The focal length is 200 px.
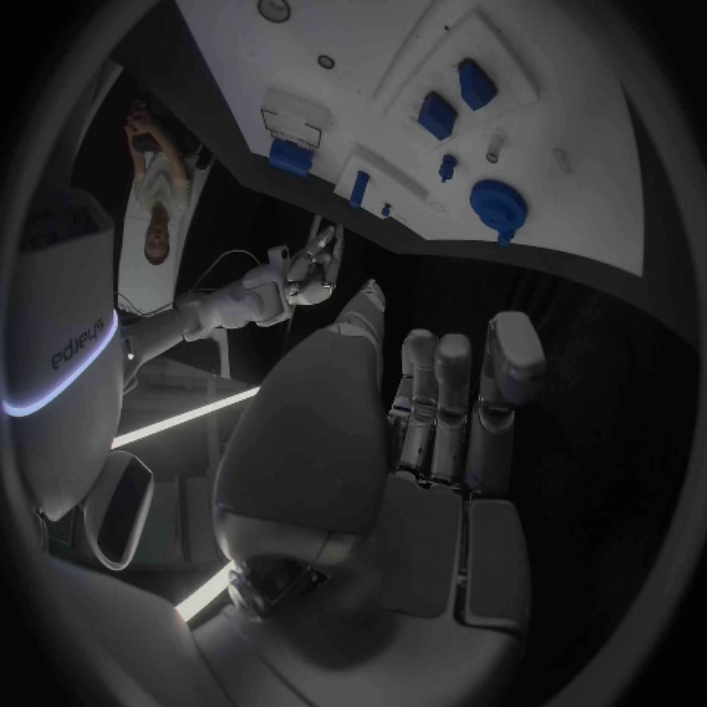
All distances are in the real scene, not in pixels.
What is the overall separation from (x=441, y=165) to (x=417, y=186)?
76 mm

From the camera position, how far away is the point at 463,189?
0.179m

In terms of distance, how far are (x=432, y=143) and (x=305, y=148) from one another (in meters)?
0.172

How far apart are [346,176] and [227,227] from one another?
1177mm

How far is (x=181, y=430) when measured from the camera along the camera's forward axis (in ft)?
6.709

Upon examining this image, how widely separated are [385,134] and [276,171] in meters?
0.322

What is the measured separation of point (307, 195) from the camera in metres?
0.464

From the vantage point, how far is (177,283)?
107.1 centimetres

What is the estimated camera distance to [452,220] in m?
0.260

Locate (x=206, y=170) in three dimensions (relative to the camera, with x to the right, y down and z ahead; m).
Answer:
(-1.019, -1.010, 0.928)

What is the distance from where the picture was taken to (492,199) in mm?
149

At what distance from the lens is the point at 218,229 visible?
1.027 meters

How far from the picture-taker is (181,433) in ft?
6.701

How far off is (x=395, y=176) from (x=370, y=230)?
38.0cm

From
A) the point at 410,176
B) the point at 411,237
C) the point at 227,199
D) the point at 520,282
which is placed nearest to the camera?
the point at 410,176

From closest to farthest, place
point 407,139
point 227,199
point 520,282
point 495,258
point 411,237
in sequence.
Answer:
point 407,139 → point 495,258 → point 411,237 → point 520,282 → point 227,199

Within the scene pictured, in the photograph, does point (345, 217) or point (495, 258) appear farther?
point (345, 217)

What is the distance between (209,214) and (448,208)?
150.8cm

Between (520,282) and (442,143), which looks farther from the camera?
(520,282)

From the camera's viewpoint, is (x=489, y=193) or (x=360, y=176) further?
(x=360, y=176)

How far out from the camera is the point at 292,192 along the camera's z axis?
1.575 ft

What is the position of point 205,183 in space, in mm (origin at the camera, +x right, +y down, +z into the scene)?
(-1015, -924, 943)

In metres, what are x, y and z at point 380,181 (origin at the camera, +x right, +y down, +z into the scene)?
(0.033, -0.186, 0.233)
